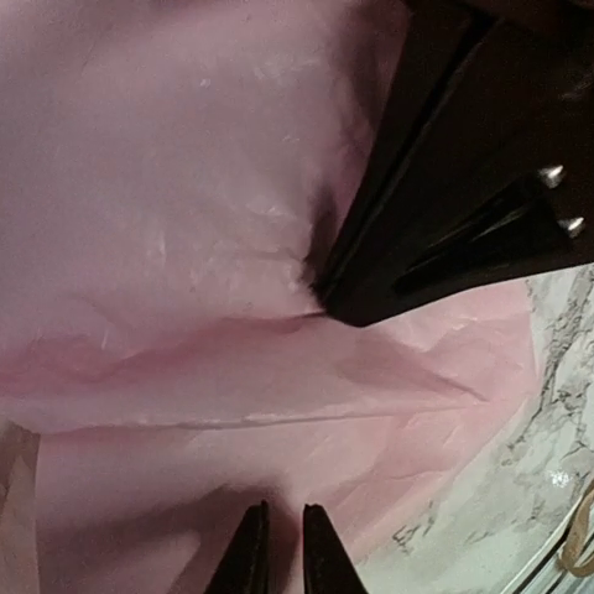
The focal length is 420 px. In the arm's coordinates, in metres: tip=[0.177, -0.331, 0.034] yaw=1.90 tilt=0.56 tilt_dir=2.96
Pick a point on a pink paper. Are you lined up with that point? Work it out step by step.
Pink paper: at (116, 178)
Spot straight below the gripper: (266, 494)
Offset right in the picture ≈ -0.041 m
Offset up in the picture ≈ 0.088 m
Picture right, in the arm's axes = (cos(yaw), sin(yaw)) = (cos(1.90), sin(1.90)) = (-0.323, 0.946)
Picture up, in the arm's axes = (-sin(yaw), cos(yaw)) = (-0.946, -0.323)
Move = offset right × picture right + offset up × picture up = -0.041 × (-0.323, 0.946) + 0.088 × (-0.946, -0.323) = (-0.070, -0.067) m
Target = tip + move = (0.177, -0.331) + (-0.070, -0.067) = (0.107, -0.398) m
Length of the move = √((-0.070)² + (-0.067)²) = 0.097 m
Lined up (within 0.02 m)? 0.097 ≥ 0.02, so no
